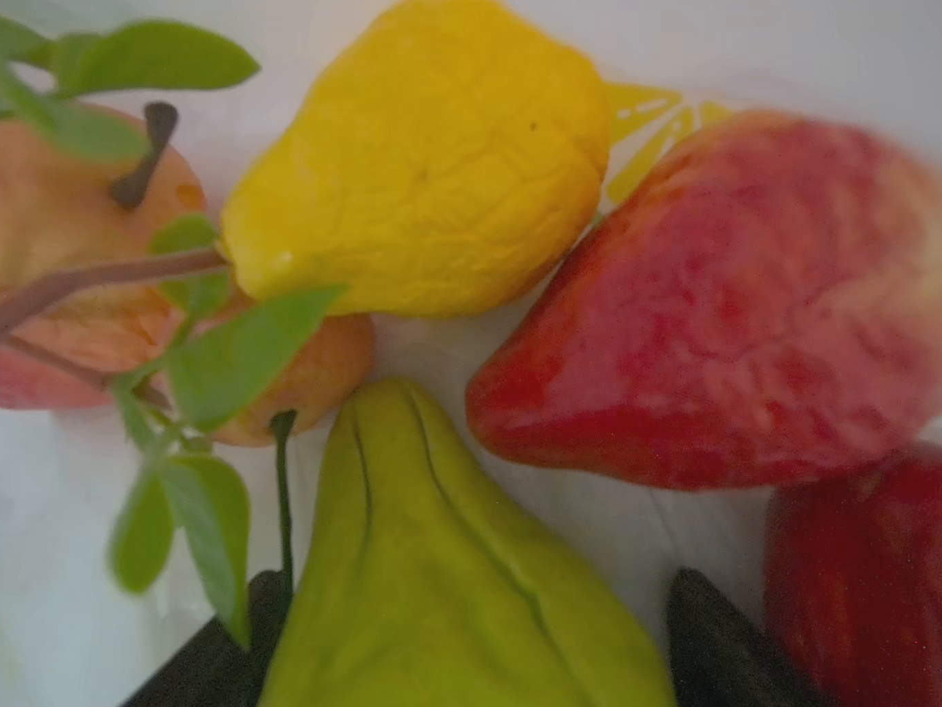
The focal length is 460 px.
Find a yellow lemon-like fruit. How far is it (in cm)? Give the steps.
Location: (422, 193)
Opposite edges: (308, 94), (546, 272)
Apparent size = sqrt((546 - 308)**2 + (272 - 94)**2) = 297 px
Real size ~ 4.3 cm
Depth = focal length * real size / apparent size = 460 * 4.3 / 297 = 6.7 cm
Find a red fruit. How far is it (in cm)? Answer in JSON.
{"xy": [919, 566], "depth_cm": 6.4}
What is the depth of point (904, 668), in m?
0.062
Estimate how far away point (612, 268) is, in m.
0.066
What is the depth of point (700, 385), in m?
0.060
